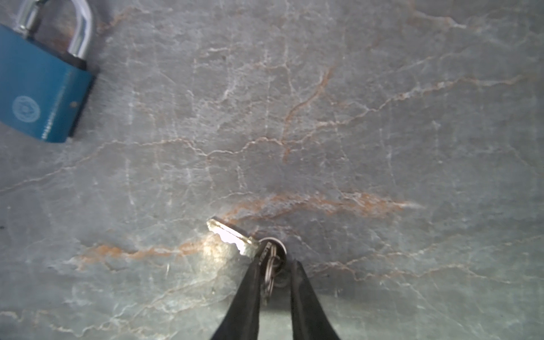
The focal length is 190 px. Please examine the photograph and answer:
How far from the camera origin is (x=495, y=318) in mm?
96

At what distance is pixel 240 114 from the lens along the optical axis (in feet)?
0.302

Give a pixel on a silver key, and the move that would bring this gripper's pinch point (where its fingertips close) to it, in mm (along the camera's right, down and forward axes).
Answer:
(228, 235), offset (-23, -16, 3)

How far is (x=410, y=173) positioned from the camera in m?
0.092

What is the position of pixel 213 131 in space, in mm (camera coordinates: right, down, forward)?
(-30, -15, 93)

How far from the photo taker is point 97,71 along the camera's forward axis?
0.093 m

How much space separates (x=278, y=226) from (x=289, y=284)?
0.097 feet

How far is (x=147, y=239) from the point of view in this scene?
99 millimetres

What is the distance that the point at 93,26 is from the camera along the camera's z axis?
88 millimetres

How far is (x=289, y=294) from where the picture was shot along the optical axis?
99mm

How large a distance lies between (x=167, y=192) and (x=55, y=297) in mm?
84

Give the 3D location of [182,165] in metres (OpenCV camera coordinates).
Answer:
(-0.047, 0.001, 0.095)

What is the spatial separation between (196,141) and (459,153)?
126mm

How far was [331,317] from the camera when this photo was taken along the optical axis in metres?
0.099

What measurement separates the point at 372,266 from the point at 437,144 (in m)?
0.063
